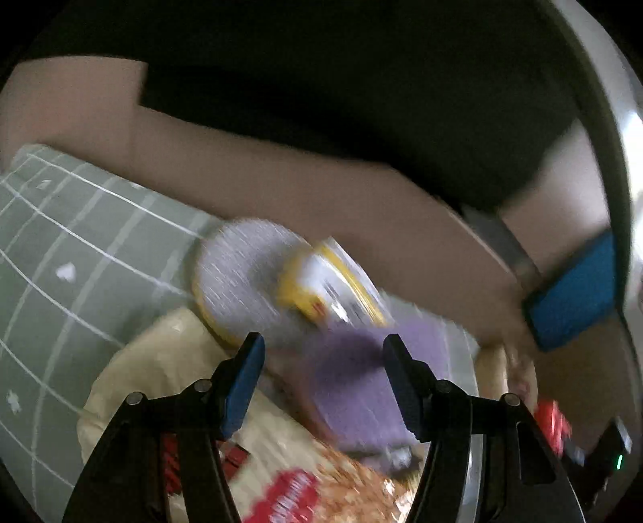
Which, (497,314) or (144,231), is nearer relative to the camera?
(144,231)

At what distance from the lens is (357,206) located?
179 millimetres

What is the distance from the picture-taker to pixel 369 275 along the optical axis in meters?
0.233

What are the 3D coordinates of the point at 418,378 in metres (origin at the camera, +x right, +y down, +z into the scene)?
(0.035, 0.040, 0.080)

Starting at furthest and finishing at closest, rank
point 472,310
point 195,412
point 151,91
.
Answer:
point 472,310 > point 151,91 > point 195,412

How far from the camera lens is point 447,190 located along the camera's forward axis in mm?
149

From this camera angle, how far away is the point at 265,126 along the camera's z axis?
0.129 meters

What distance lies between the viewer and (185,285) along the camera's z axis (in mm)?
146

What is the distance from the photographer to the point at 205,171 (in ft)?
0.534

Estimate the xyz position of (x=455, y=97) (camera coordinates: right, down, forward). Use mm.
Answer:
(73, -95, 96)

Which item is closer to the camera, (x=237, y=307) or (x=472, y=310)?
(x=237, y=307)

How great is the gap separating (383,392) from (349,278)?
0.081 meters

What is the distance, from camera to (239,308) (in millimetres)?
152

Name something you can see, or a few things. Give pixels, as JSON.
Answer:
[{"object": "purple sponge", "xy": [354, 390]}, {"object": "snack bag", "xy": [168, 369]}]

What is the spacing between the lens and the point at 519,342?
0.329 metres

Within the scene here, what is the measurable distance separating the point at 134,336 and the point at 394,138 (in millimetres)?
190

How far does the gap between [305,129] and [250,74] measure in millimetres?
49

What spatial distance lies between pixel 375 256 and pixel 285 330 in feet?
0.347
